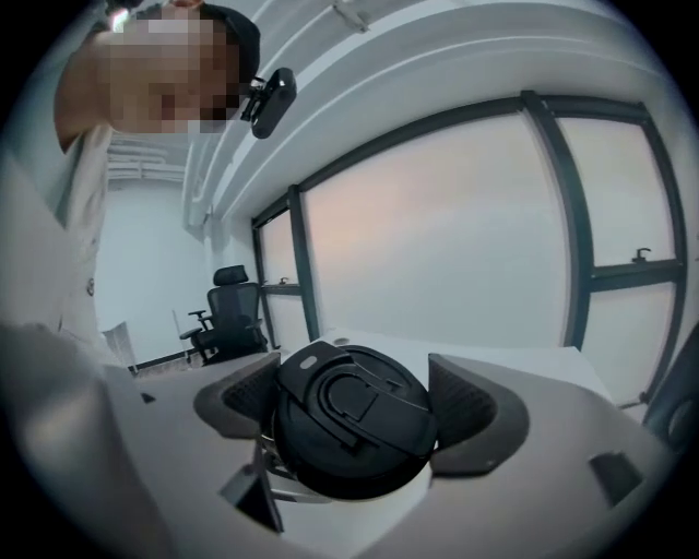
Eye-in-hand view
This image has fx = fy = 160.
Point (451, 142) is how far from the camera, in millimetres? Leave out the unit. 653
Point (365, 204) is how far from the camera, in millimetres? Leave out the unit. 1025
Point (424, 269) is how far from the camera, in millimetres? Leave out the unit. 857
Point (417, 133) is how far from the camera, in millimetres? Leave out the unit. 731
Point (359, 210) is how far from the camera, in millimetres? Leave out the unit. 1058
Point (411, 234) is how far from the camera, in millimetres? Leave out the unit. 877
